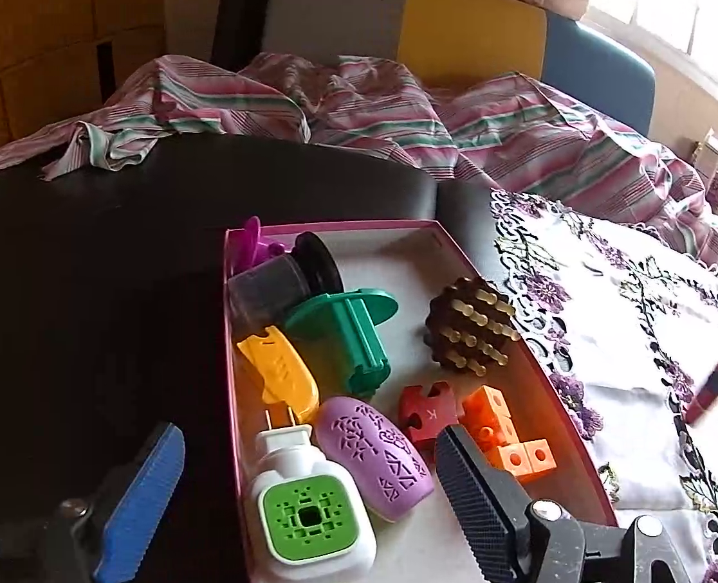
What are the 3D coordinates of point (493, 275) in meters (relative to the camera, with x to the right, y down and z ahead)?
(0.130, -0.017, 0.365)

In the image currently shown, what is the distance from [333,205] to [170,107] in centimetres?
37.5

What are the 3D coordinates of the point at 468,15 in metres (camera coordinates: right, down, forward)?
(0.306, -0.714, 0.818)

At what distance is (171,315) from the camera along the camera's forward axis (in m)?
0.274

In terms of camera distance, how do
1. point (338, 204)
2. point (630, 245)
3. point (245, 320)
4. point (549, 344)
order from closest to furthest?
1. point (245, 320)
2. point (549, 344)
3. point (338, 204)
4. point (630, 245)

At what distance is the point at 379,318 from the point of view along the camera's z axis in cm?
26.7

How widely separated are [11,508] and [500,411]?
0.986 ft

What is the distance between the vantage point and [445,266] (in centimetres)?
34.0

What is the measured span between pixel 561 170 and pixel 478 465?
28.63 inches

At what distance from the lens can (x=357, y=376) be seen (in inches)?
8.68

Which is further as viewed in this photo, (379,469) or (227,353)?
(227,353)

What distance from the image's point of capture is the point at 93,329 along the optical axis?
0.822 feet

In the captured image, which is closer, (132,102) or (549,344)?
(549,344)

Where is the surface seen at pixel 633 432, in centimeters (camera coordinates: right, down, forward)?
(22.6, 10.5, 24.8)

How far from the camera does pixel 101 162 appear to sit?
0.447 metres

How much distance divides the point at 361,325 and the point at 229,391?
8.7 centimetres

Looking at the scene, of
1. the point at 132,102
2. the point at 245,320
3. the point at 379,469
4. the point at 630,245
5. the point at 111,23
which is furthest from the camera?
the point at 111,23

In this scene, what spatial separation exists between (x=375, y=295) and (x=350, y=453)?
0.108 meters

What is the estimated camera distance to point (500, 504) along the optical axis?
0.077 m

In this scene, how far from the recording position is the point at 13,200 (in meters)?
0.382

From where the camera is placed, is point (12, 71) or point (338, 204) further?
point (12, 71)

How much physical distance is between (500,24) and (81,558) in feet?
3.784

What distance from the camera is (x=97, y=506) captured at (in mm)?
62
